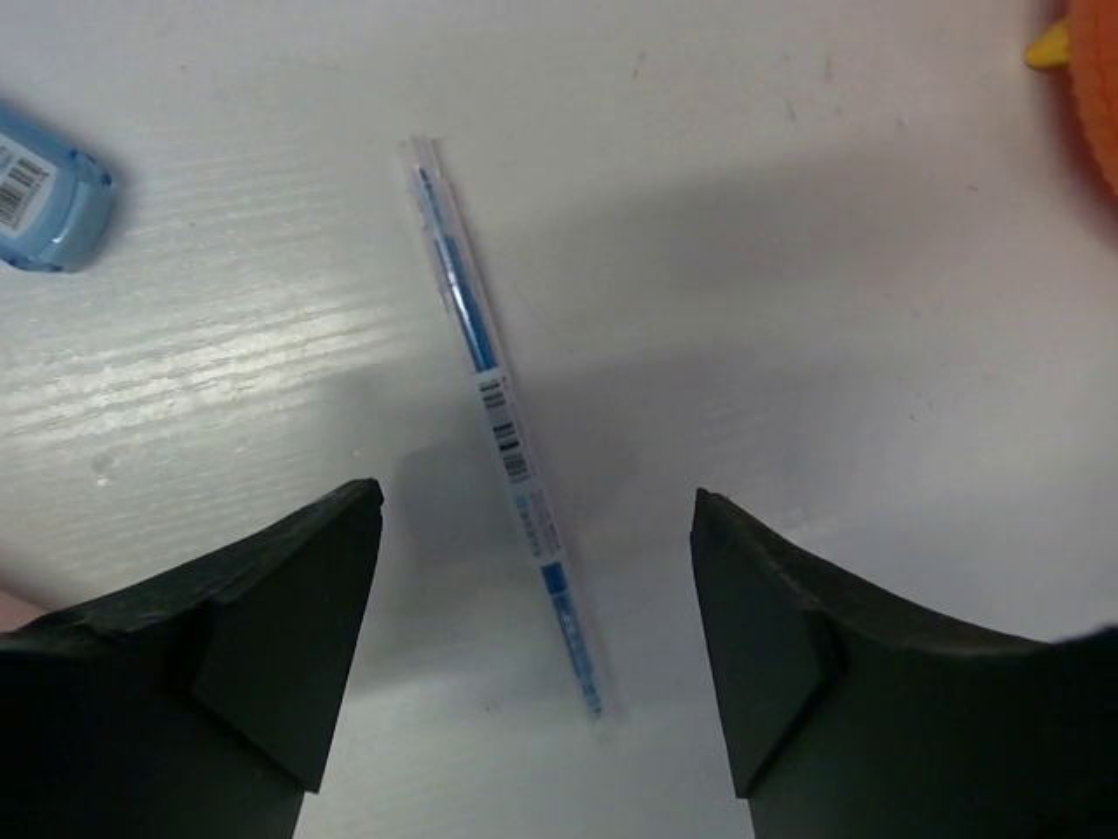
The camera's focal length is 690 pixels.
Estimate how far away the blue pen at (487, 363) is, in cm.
16.6
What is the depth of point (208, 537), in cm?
15.8
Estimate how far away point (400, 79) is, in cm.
14.9
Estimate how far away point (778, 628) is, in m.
0.09
